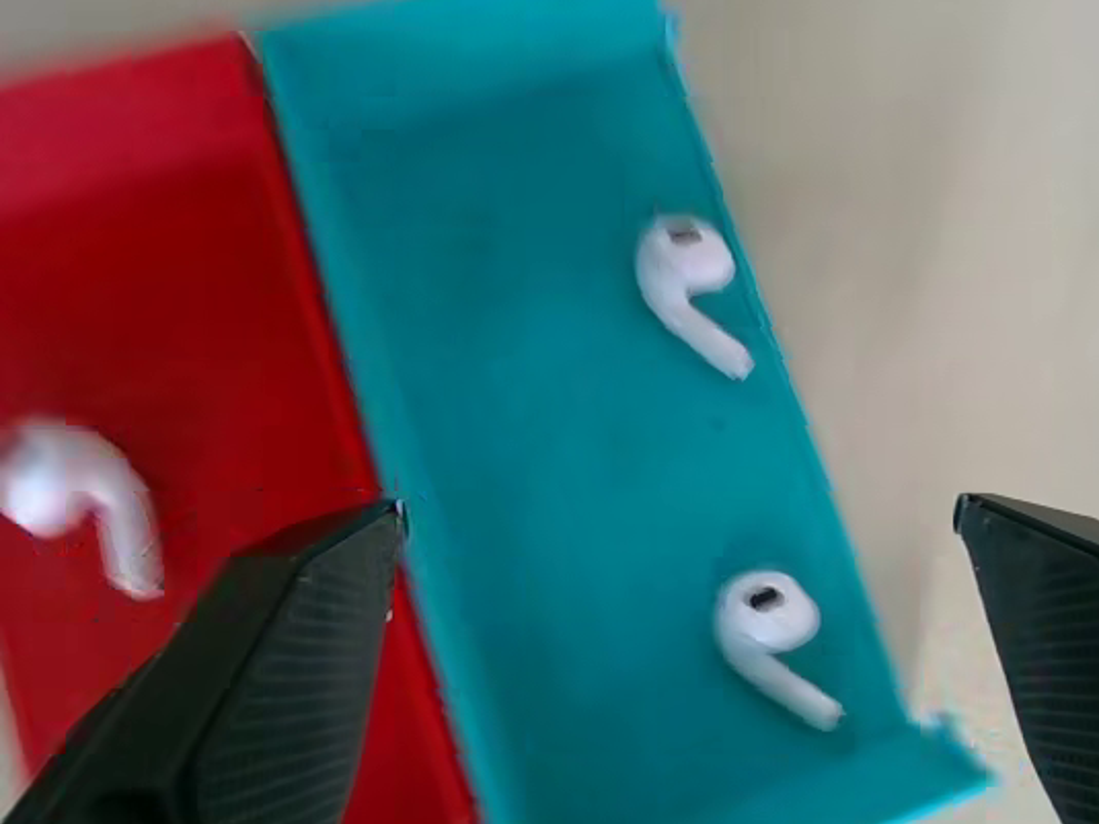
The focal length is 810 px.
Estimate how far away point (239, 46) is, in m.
0.177
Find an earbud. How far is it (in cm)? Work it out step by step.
Pixel: (769, 617)
Edges: (754, 571), (789, 710)
Size in pixels = √((789 − 754)² + (710 − 571)²) = 143 px
Physical size ≈ 3.1 cm
Distance from the camera = focal length × physical size / size in pixels = 810 × 3.1 / 143 = 17.6 cm
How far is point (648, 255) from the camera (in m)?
0.192
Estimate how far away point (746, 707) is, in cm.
18.2
